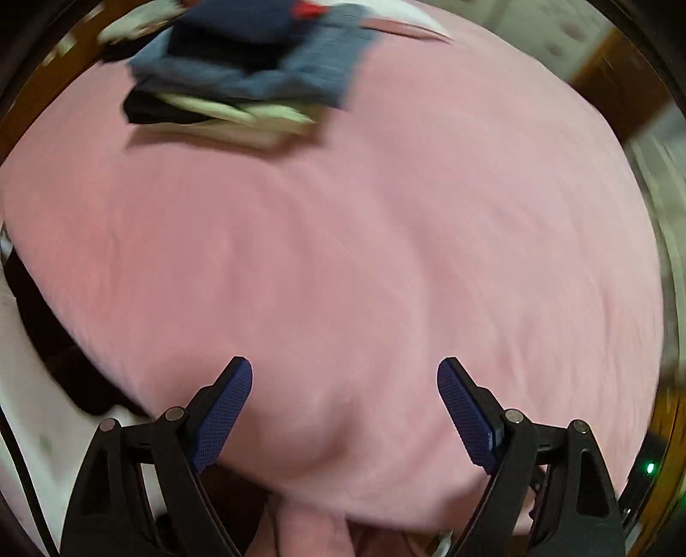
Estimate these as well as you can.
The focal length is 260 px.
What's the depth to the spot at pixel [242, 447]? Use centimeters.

about 19.6cm

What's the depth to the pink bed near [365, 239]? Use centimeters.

about 25.8cm

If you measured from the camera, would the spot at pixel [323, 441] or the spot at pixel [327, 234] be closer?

the spot at pixel [323, 441]

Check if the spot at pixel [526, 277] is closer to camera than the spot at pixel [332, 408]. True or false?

false

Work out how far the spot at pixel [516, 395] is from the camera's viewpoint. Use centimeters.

about 23.2cm

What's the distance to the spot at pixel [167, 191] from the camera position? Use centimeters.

about 24.2cm

